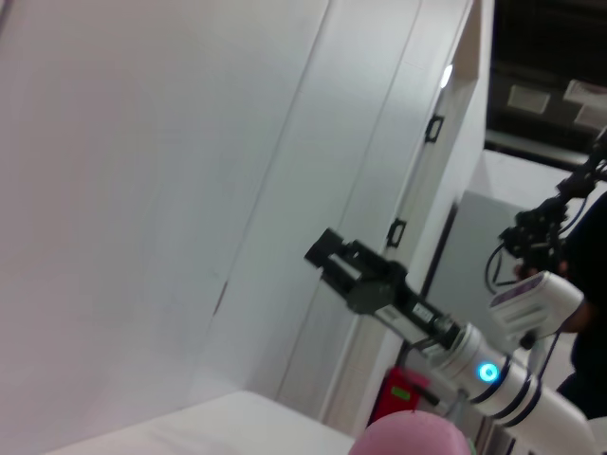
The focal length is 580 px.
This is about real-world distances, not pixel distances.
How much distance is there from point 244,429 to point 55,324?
1.195 feet

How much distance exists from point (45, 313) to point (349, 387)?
4.343 ft

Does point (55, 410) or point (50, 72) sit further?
point (55, 410)

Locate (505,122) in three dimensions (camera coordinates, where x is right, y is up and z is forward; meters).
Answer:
(1.201, 0.619, 3.350)

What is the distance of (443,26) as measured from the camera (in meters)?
1.216

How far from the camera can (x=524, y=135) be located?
335.2 centimetres

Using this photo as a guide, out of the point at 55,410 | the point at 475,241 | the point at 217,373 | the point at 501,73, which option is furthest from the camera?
the point at 501,73

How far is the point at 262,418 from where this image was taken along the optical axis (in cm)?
81.8

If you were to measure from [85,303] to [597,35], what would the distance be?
304.5 cm

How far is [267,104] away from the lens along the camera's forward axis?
64.8 cm

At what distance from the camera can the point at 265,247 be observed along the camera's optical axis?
773 mm

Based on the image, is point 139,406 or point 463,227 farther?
point 463,227

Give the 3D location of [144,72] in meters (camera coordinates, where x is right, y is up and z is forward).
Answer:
(-0.117, 0.122, 0.448)

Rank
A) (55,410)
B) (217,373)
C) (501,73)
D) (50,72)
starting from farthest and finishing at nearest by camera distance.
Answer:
(501,73), (217,373), (55,410), (50,72)

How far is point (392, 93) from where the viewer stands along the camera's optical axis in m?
1.053

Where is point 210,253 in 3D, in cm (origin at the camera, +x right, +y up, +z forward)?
(-9.7, -2.6, 64.2)

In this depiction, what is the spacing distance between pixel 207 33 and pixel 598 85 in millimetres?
3057

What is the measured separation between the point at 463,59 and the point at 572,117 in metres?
1.746

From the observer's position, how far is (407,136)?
4.062 feet

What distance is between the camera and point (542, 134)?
3322mm

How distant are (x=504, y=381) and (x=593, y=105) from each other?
3.025m

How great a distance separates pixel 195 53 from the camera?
49.9cm

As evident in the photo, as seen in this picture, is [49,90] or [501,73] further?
[501,73]
